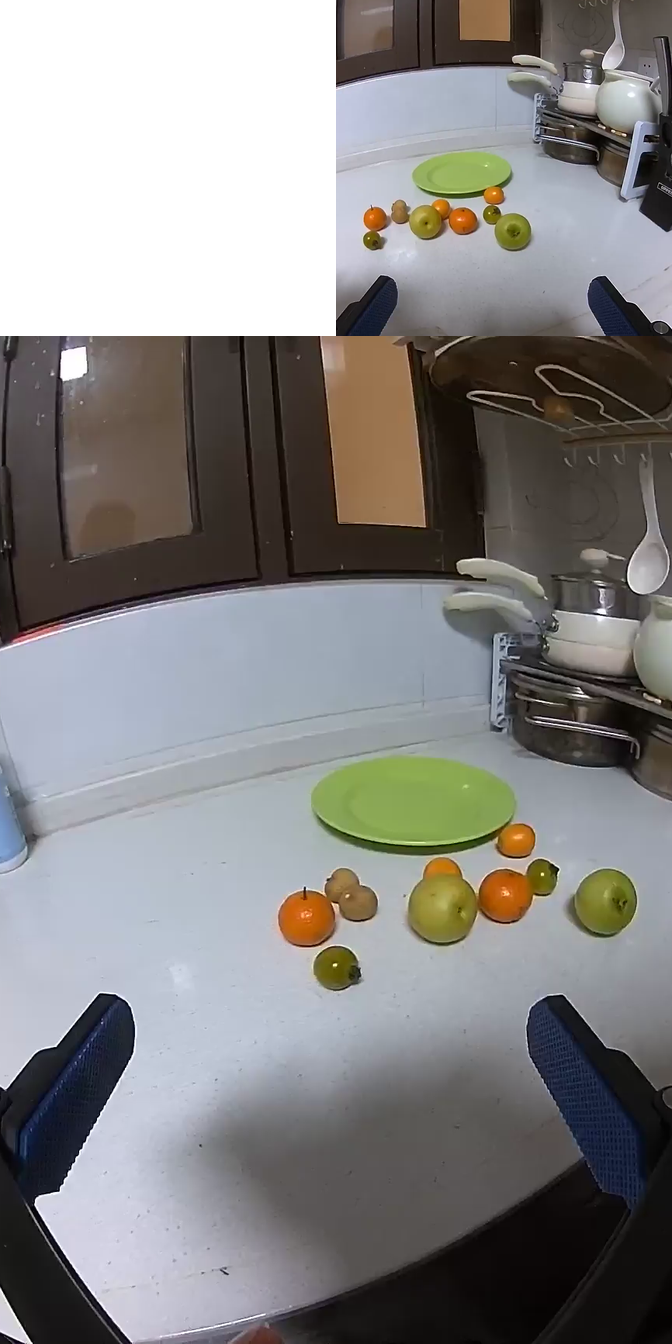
By my estimate, the mandarin at x=463, y=220 is 0.33 meters from the camera.
In this image, the depth of the yellow-green apple at x=425, y=221 is roughly 0.31 meters.
Measured from the camera, the farther of the spot at pixel x=609, y=25 and the green apple at x=513, y=231 is the spot at pixel x=609, y=25.
